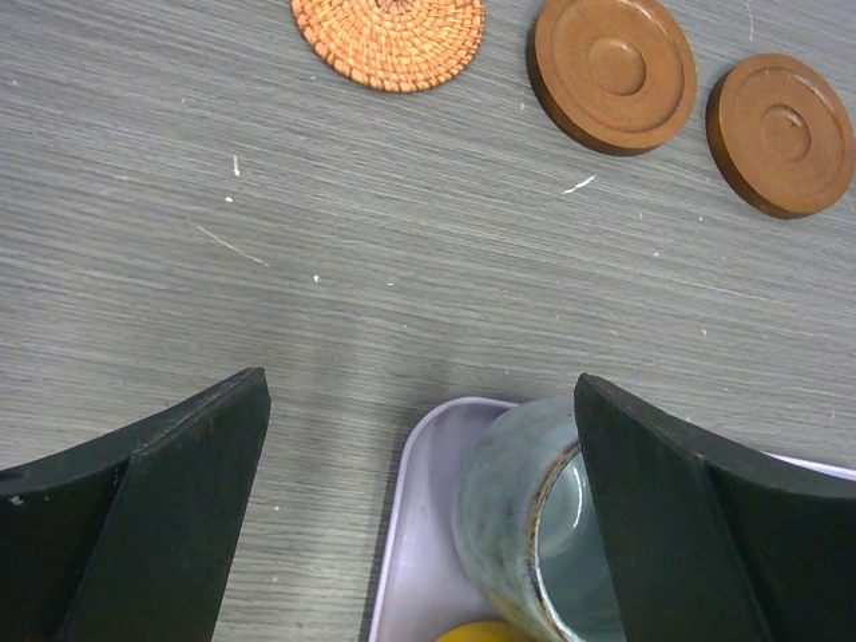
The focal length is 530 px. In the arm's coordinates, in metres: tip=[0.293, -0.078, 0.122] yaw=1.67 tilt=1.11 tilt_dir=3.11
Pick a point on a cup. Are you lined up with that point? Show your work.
Cup: at (524, 520)
Going straight down, the gripper lands at: (362, 404)
Error right in the picture: about 0.042 m
Error up in the picture: about -0.042 m
Picture right, in the arm's axes = (cos(yaw), sin(yaw)) = (cos(1.67), sin(1.67)) = (-0.099, 0.995)
Picture up, in the arm's axes = (-sin(yaw), cos(yaw)) = (-0.995, -0.099)
Move = error right * picture right + error up * picture up = 0.042 * (-0.099, 0.995) + (-0.042) * (-0.995, -0.099) = (0.038, 0.046) m
Goal = tip + move = (0.293, -0.078) + (0.038, 0.046) = (0.331, -0.032) m
Length of the move = sqrt(0.038^2 + 0.046^2) = 0.060 m
Lined up (within 0.02 m)? 0.060 >= 0.02, so no
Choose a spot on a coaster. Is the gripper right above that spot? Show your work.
Coaster: at (391, 46)
Going straight down, the gripper lands at: (362, 404)
Error right in the picture: about 0.006 m
Error up in the picture: about 0.187 m
Picture right, in the arm's axes = (cos(yaw), sin(yaw)) = (cos(1.67), sin(1.67)) = (-0.099, 0.995)
Picture up, in the arm's axes = (-sin(yaw), cos(yaw)) = (-0.995, -0.099)
Move = error right * picture right + error up * picture up = 0.006 * (-0.099, 0.995) + 0.187 * (-0.995, -0.099) = (-0.187, -0.013) m
Goal = tip + move = (0.293, -0.078) + (-0.187, -0.013) = (0.106, -0.091) m
Length of the move = sqrt((-0.187)^2 + (-0.013)^2) = 0.187 m
Lined up (within 0.02 m)? 0.187 >= 0.02, so no
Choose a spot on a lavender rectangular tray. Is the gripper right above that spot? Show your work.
Lavender rectangular tray: at (425, 598)
Going straight down, the gripper lands at: (362, 404)
Error right in the picture: about 0.032 m
Error up in the picture: about -0.089 m
Picture right, in the arm's axes = (cos(yaw), sin(yaw)) = (cos(1.67), sin(1.67)) = (-0.099, 0.995)
Picture up, in the arm's axes = (-sin(yaw), cos(yaw)) = (-0.995, -0.099)
Move = error right * picture right + error up * picture up = 0.032 * (-0.099, 0.995) + (-0.089) * (-0.995, -0.099) = (0.085, 0.041) m
Goal = tip + move = (0.293, -0.078) + (0.085, 0.041) = (0.378, -0.037) m
Length of the move = sqrt(0.085^2 + 0.041^2) = 0.094 m
Lined up (within 0.02 m)? 0.094 >= 0.02, so no
